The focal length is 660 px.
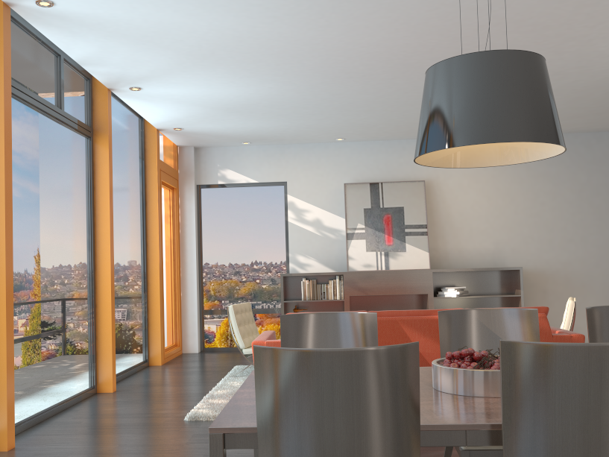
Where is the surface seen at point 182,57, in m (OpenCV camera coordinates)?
(-1.11, -1.55, 5.99)

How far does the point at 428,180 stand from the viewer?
33.1 feet

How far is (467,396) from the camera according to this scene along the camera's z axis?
2.37 m

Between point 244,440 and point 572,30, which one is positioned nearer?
point 244,440

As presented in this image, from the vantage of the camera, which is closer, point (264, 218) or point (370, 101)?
point (370, 101)

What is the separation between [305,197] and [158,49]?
468cm

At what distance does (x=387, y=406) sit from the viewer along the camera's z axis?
179 cm

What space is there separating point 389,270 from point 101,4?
5.72m

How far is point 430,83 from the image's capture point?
8.35ft

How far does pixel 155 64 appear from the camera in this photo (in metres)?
6.17

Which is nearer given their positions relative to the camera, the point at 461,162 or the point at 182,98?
the point at 461,162

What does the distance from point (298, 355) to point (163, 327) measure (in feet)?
24.1

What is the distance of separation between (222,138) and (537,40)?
16.1 ft

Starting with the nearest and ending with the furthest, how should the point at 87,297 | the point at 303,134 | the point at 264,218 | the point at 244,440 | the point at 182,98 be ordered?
the point at 244,440 → the point at 87,297 → the point at 182,98 → the point at 303,134 → the point at 264,218

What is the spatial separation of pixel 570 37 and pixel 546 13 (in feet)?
2.37

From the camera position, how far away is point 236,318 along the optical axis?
7345 millimetres

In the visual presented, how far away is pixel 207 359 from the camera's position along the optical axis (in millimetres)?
9098

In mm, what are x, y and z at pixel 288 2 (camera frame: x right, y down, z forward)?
(-116, -1652, 4879)

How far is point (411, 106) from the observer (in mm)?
8118

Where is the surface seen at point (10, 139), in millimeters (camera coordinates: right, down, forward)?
(-2101, -634, 4696)

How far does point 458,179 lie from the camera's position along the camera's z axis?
1007 cm

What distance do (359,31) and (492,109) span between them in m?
3.40

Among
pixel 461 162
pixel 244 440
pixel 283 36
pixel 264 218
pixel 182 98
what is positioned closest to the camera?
pixel 244 440
